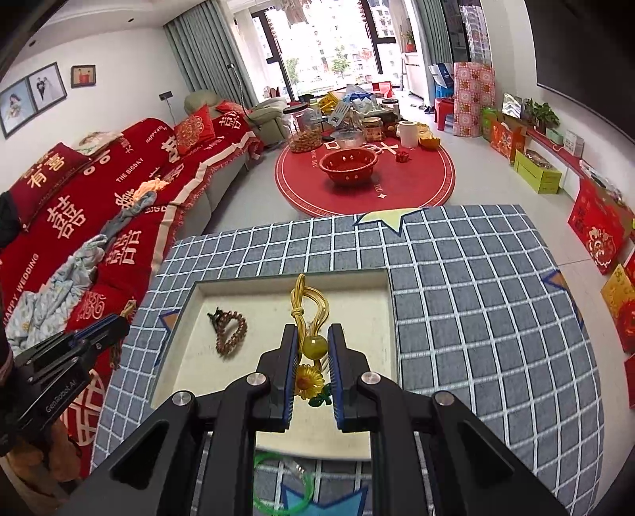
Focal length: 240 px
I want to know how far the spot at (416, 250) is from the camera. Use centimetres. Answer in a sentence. From the viewpoint of this photo, the spot at (416, 250) is 33.0 cm away.
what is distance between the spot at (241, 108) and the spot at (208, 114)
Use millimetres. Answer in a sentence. The spot at (241, 108) and the spot at (208, 114) are 571 mm apart.
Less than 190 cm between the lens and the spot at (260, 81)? No
